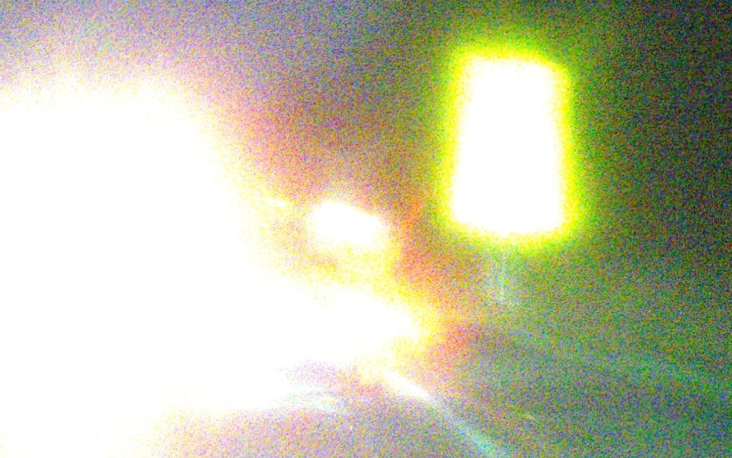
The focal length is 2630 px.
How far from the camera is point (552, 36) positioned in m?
56.5

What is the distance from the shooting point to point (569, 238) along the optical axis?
5650 centimetres

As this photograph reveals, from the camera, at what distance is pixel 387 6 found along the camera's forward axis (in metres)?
56.4

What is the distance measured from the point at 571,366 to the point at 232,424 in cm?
3757

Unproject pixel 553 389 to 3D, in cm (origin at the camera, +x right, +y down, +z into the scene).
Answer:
(400, 342, 5636)

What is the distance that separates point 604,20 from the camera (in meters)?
56.3

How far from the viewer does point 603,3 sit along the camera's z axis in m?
56.3

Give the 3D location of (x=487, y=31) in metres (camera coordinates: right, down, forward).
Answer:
(2.59, -4.19, 56.41)

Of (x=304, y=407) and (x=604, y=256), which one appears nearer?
(x=304, y=407)

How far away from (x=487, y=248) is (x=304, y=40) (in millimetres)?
5900

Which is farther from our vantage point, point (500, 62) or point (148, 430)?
point (500, 62)

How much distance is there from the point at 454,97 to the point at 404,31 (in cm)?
176

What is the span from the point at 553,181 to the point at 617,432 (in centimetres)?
549

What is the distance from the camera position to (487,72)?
5645 centimetres

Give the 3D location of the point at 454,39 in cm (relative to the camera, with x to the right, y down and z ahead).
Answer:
(189, -401, 5644)

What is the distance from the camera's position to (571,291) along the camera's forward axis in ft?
185

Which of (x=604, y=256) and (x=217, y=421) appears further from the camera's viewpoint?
(x=604, y=256)

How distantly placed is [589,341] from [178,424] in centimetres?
3788

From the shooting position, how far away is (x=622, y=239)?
185ft

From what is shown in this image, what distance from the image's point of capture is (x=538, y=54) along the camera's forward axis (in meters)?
56.4

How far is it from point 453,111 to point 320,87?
2898mm
